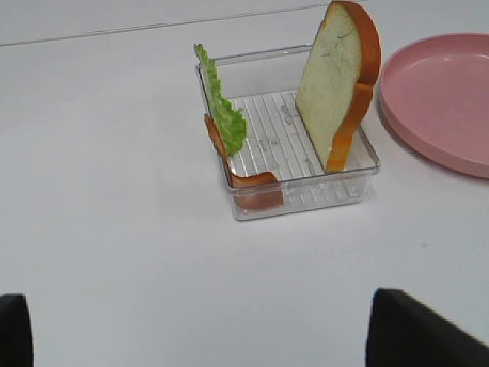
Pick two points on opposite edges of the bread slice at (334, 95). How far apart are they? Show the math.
Real size ≈ 13.9 cm
Opposite edges: (316, 152), (362, 8)
Size in pixels = √((362 − 316)² + (152 − 8)²) = 151 px
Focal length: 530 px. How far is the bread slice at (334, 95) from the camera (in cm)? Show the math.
Distance from the camera = focal length × real size ÷ size in pixels = 530 × 13.9 ÷ 151 = 48.8 cm
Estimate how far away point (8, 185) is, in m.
0.522
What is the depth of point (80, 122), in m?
0.579
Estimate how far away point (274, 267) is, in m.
0.444
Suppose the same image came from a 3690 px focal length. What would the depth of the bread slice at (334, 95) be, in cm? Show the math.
Distance from the camera = focal length × real size ÷ size in pixels = 3690 × 13.9 ÷ 151 = 339.7 cm
